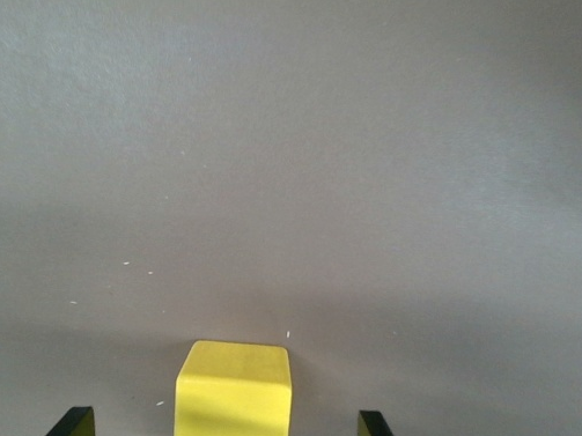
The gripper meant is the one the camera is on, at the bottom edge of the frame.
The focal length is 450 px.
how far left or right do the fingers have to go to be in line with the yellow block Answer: 0.1 centimetres right
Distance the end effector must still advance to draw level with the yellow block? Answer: around 2.0 centimetres
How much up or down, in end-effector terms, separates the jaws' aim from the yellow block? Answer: 0.3 centimetres up
